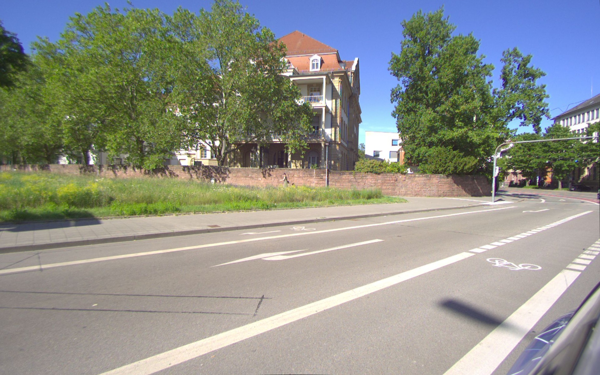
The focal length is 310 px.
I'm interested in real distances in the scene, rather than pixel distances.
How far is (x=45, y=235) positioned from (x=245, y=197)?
8.80 meters

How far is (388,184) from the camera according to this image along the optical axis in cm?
3027

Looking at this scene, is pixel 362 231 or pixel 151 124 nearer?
pixel 362 231

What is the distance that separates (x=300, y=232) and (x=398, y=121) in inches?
1367

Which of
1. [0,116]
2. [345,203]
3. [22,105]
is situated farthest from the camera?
[0,116]

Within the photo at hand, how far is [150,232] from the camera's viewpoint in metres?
8.26

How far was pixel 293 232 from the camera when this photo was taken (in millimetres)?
9350

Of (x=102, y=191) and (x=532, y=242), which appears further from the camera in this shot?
(x=102, y=191)

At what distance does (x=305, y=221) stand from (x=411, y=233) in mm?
3971

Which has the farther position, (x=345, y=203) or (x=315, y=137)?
(x=315, y=137)

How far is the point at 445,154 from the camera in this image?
3161 centimetres

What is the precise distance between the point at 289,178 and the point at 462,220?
19.1 metres

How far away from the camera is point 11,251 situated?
6480 millimetres

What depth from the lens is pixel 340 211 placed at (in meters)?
14.7

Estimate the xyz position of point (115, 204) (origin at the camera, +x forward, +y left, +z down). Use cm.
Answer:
(1106, 643, 69)

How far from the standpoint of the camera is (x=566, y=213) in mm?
16725

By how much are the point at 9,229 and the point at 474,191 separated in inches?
1496

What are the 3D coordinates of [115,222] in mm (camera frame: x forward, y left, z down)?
(9447, 5512, 1126)

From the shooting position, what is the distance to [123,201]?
11967 millimetres

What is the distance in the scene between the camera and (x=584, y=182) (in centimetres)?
7464

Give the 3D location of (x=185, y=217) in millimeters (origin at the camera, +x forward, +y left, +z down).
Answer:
(11146, 3988, 1140)

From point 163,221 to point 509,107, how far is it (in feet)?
114

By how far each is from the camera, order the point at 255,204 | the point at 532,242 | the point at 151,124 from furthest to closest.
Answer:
the point at 151,124 > the point at 255,204 > the point at 532,242
